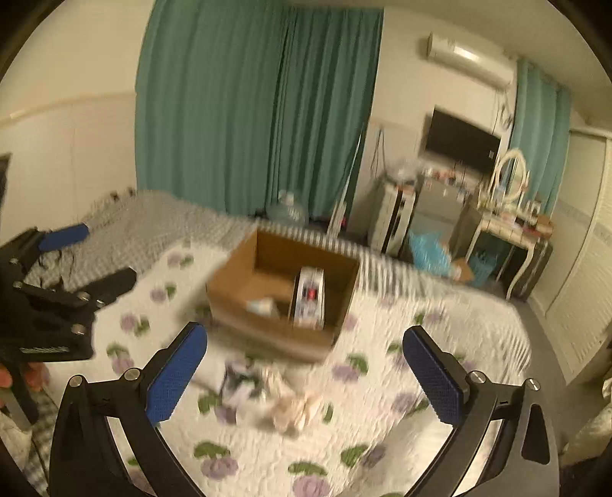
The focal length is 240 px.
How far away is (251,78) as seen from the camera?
4.625 feet

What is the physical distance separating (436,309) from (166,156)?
4.402 feet

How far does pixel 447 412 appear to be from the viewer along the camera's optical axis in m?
0.060

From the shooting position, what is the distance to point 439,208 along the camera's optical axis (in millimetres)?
1621

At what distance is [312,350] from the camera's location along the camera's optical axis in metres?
0.345

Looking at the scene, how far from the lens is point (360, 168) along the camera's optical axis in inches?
78.95

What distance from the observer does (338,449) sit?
0.245 m

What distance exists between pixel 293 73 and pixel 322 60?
303 mm

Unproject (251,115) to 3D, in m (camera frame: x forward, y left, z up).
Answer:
(1.624, 0.432, 1.145)

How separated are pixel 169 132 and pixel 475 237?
2251mm

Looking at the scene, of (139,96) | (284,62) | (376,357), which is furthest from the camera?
(284,62)

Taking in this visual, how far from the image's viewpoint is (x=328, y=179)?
2.142 metres

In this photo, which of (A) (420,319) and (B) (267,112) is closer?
(A) (420,319)

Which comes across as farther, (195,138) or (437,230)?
(437,230)

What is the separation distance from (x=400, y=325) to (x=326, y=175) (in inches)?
74.70

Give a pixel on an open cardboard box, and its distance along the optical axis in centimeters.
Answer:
[230,283], 40.8 centimeters

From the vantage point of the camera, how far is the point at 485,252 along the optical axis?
1814 mm

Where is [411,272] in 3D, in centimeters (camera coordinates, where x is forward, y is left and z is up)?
(61.6, -29.8, -4.4)
